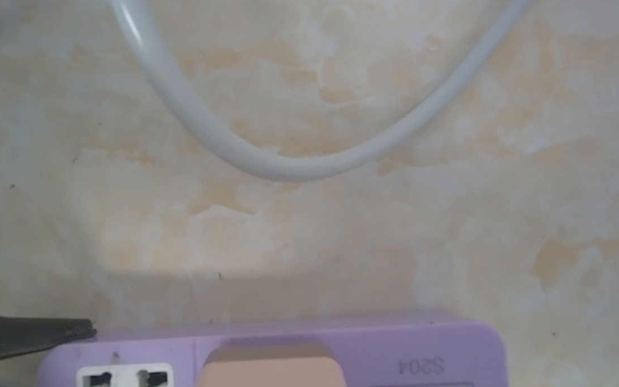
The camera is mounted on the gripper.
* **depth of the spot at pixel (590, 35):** 0.173 meters
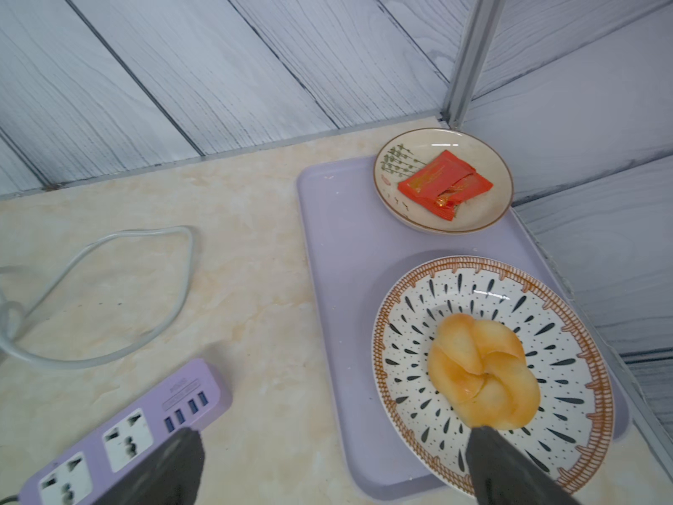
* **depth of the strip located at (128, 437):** 0.226 meters
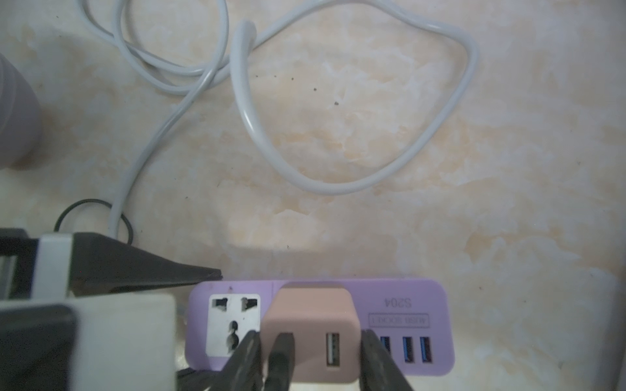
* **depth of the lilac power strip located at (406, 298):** 0.116 meters
